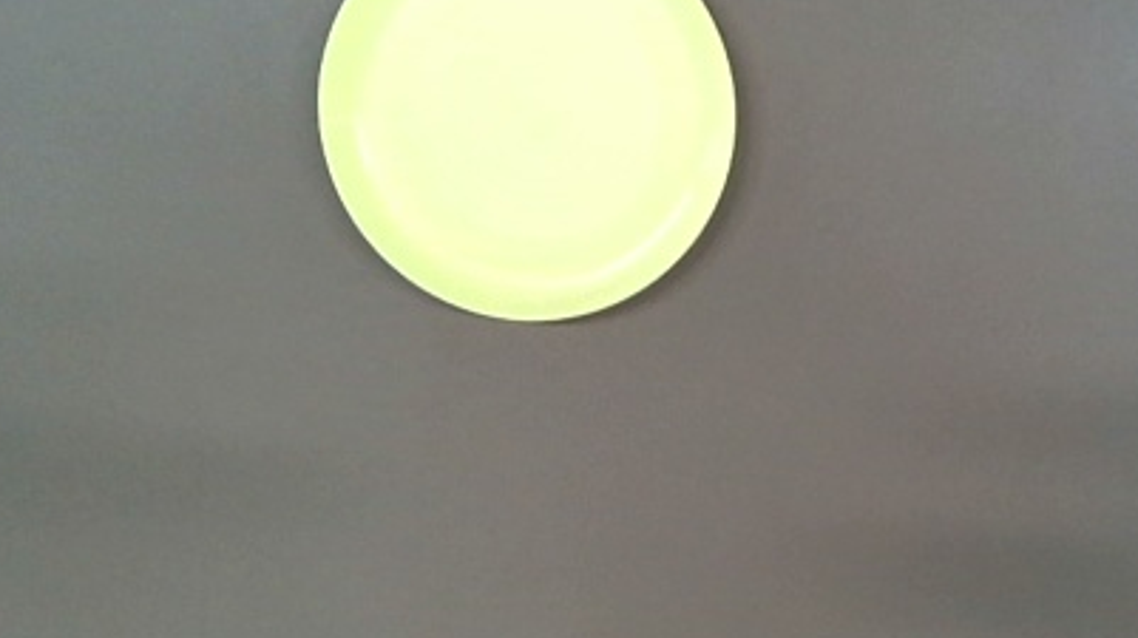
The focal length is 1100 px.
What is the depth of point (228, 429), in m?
0.534
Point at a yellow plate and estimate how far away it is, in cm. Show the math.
Pixel: (529, 80)
Endpoints: (319, 109), (733, 109)
Apparent size = 733 − 319 = 414 px
True size ≈ 18.5 cm
Depth = focal length × true size / apparent size = 1100 × 18.5 / 414 = 49.2 cm
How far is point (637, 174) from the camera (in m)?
0.507
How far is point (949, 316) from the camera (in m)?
0.530
